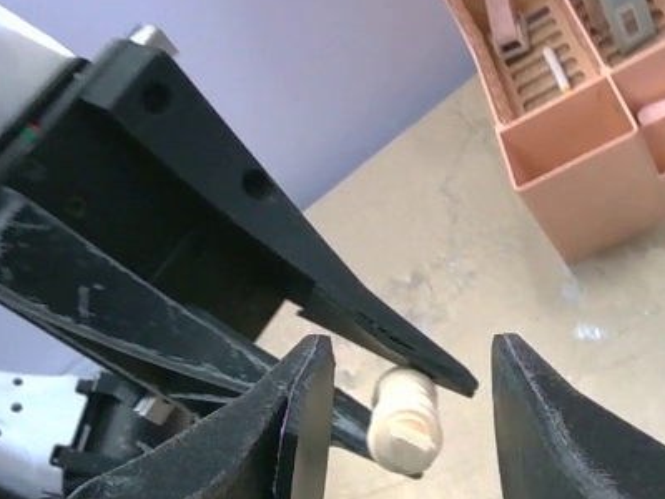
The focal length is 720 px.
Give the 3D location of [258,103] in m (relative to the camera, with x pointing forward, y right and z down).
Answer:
(0.707, -0.068, -0.138)

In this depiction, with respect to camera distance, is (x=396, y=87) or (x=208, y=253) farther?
(x=396, y=87)

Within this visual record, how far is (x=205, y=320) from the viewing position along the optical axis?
184mm

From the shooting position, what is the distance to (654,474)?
0.233 feet

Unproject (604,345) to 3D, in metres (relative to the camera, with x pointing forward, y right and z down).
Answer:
(0.451, 0.177, 0.062)

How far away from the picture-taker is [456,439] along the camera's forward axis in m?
0.479

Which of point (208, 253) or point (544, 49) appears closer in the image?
point (208, 253)

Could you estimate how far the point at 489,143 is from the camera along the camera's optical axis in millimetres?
631

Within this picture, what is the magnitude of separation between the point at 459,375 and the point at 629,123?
1.026 feet

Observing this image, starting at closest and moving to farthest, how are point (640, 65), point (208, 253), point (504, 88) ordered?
point (208, 253)
point (640, 65)
point (504, 88)

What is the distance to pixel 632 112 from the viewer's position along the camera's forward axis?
48.1 centimetres

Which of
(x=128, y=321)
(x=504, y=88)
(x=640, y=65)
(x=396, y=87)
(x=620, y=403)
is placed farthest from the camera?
(x=396, y=87)

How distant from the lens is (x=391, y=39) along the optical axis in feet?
2.307

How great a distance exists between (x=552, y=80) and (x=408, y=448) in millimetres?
520

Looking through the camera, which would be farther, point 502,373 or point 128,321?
point 128,321

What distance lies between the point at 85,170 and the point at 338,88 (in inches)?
21.80

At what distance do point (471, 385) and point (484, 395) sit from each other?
306mm

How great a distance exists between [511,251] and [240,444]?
48.2 centimetres

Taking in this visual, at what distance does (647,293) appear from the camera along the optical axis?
45.2 centimetres

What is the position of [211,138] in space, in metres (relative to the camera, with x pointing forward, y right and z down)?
(0.189, -0.030, -0.028)

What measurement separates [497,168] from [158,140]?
463 millimetres

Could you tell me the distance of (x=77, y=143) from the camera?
18.5 centimetres

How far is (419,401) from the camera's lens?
179 millimetres
